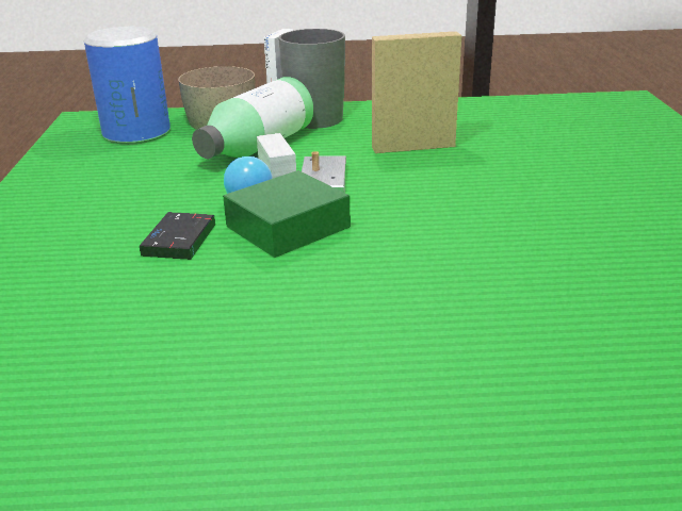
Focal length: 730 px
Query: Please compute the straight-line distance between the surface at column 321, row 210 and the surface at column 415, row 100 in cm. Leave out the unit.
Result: 20.8
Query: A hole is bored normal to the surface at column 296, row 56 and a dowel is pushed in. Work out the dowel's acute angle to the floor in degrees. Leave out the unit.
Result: 1
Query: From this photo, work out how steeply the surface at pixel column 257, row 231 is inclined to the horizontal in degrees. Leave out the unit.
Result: 90
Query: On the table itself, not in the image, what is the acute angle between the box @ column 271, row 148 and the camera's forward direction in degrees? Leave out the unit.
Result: 17
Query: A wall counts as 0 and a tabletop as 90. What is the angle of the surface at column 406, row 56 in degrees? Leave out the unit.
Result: 0
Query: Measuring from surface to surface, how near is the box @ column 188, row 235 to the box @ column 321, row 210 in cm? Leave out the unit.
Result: 1.0
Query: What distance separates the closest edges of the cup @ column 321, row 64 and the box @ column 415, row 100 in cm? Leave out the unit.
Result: 7.7
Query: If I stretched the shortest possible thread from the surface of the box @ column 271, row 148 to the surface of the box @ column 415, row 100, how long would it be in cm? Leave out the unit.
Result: 9.4
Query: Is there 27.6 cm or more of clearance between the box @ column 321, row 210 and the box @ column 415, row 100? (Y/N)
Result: N
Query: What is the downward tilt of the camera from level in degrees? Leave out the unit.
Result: 30
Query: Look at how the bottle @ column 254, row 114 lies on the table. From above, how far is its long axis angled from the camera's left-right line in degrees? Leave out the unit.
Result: 56
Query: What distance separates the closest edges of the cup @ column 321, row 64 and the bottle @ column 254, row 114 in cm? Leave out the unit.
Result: 0.5
